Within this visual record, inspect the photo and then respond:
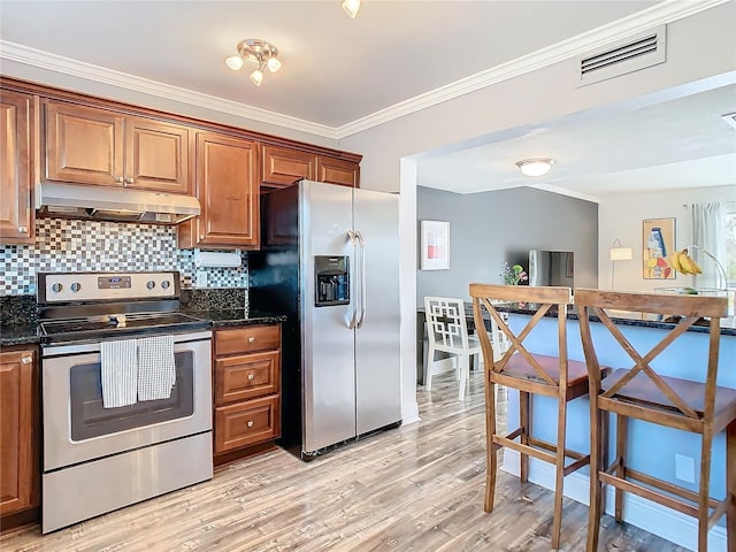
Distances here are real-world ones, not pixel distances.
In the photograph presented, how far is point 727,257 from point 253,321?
7540 millimetres

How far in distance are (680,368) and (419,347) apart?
3279mm

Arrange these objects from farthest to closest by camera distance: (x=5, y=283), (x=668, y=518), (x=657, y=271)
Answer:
1. (x=657, y=271)
2. (x=5, y=283)
3. (x=668, y=518)

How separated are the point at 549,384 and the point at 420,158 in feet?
6.61

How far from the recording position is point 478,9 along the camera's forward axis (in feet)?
6.87

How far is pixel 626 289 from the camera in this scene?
794 cm

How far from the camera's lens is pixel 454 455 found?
290 cm

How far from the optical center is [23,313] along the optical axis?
250 cm

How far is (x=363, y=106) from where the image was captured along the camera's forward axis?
10.9 feet

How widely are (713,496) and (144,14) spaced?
3.47m

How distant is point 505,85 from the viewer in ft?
8.87

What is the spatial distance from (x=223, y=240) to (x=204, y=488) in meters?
1.52

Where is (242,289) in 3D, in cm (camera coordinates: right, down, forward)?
(-98, 10, 341)

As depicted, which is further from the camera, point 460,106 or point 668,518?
point 460,106

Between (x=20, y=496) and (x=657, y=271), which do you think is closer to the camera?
(x=20, y=496)

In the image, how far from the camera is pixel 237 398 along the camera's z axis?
275 centimetres

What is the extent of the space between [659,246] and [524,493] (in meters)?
6.74

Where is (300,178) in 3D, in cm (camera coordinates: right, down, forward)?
(-52, -75, 338)

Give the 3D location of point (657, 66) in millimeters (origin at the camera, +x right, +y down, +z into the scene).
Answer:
(1401, -1017, 2111)

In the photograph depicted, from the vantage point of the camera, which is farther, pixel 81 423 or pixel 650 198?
pixel 650 198

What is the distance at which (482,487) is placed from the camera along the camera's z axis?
249 centimetres

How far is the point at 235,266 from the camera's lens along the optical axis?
331 cm

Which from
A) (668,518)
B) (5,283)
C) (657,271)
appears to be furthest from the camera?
(657,271)
